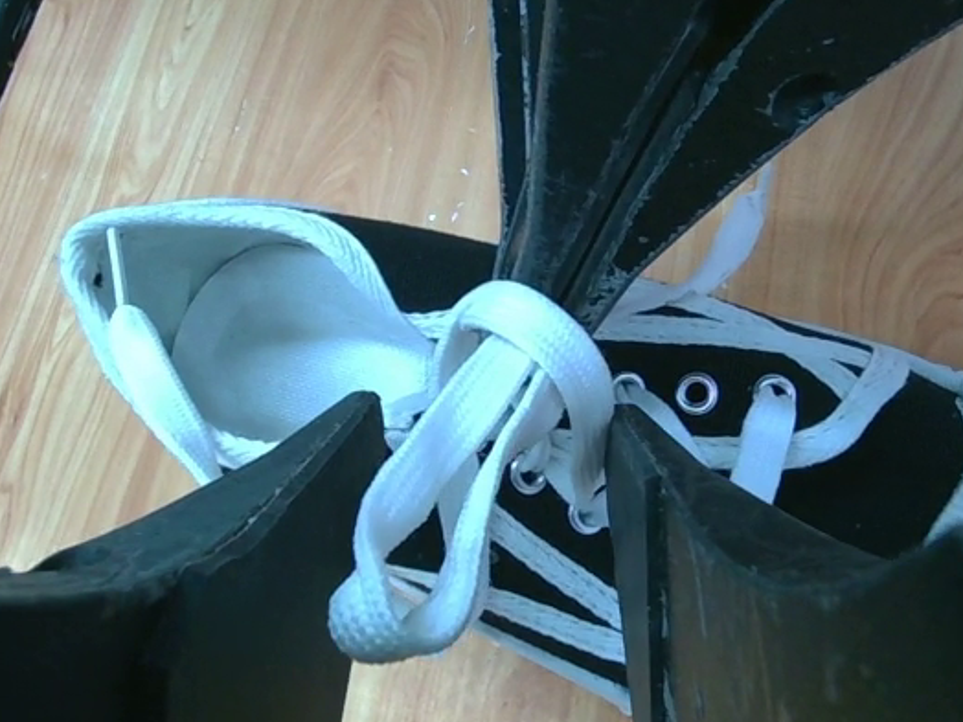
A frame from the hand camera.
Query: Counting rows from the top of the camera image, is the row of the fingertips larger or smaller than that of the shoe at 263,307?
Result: larger
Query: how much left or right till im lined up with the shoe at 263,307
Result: 62 millimeters left
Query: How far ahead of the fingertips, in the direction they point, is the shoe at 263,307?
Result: 52 millimeters
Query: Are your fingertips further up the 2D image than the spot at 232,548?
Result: yes
